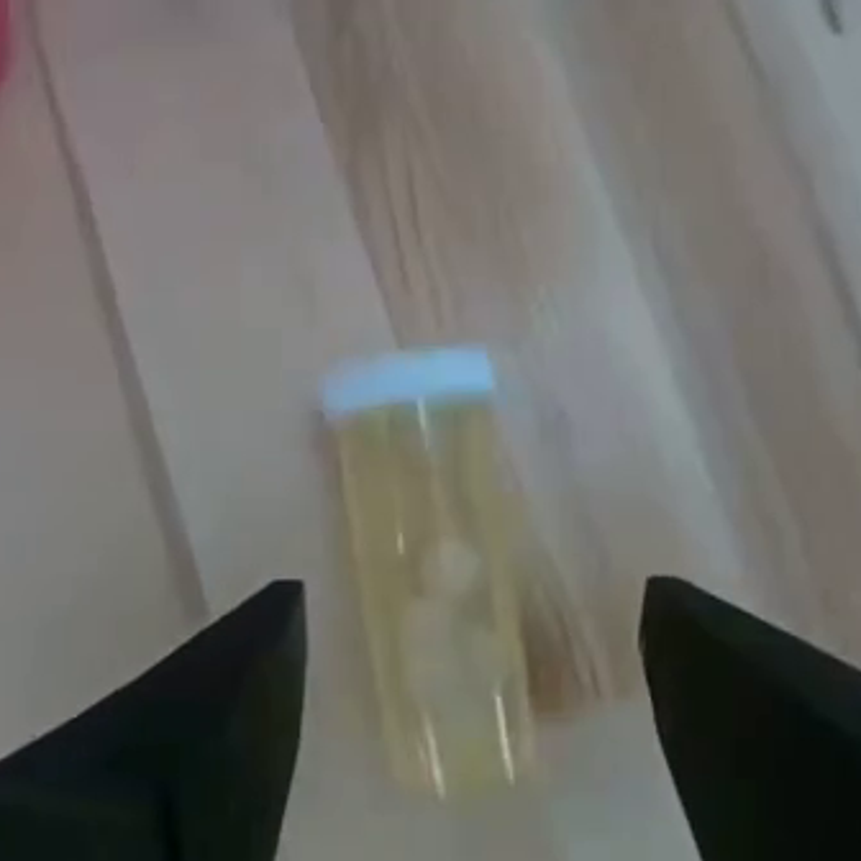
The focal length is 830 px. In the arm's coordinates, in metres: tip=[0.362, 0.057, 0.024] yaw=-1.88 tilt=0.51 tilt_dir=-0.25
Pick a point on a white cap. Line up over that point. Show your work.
White cap: at (408, 385)
Spot straight below the gripper: (435, 607)
Offset right in the picture: about -0.004 m
Offset up in the picture: about 0.036 m
Picture right, in the arm's axes = (cos(yaw), sin(yaw)) = (cos(-1.88), sin(-1.88)) = (-0.304, -0.953)
Picture up, in the arm's axes = (-sin(yaw), cos(yaw)) = (0.953, -0.304)
Move = offset right * picture right + offset up * picture up = -0.004 * (-0.304, -0.953) + 0.036 * (0.953, -0.304) = (0.036, -0.007) m
New position = tip + move = (0.362, 0.057) + (0.036, -0.007) = (0.398, 0.050) m
Distance to move = sqrt(0.036^2 + (-0.007)^2) = 0.037 m
Lined up already (within 0.02 m)? 0.037 >= 0.02, so no
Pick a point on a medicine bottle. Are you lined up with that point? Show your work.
Medicine bottle: at (436, 603)
Spot straight below the gripper: (435, 607)
Offset right in the picture: about 0.000 m
Offset up in the picture: about 0.000 m
Picture right, in the arm's axes = (cos(yaw), sin(yaw)) = (cos(-1.88), sin(-1.88)) = (-0.304, -0.953)
Picture up, in the arm's axes = (-sin(yaw), cos(yaw)) = (0.953, -0.304)
Move = offset right * picture right + offset up * picture up = 0.000 * (-0.304, -0.953) + 0.000 * (0.953, -0.304) = (0.000, 0.000) m
New position = tip + move = (0.362, 0.057) + (0.000, 0.000) = (0.362, 0.057) m
Distance to move = sqrt(0.000^2 + 0.000^2) = 0.000 m
Lined up (within 0.02 m)? 0.000 < 0.02, so yes
